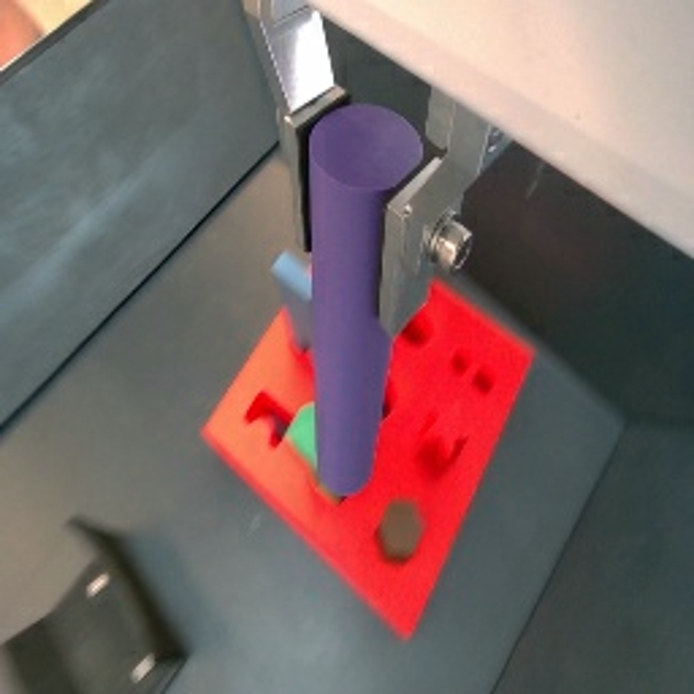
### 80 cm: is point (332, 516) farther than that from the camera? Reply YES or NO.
NO

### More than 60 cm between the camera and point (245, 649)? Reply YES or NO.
NO

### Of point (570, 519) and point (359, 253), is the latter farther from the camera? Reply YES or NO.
NO

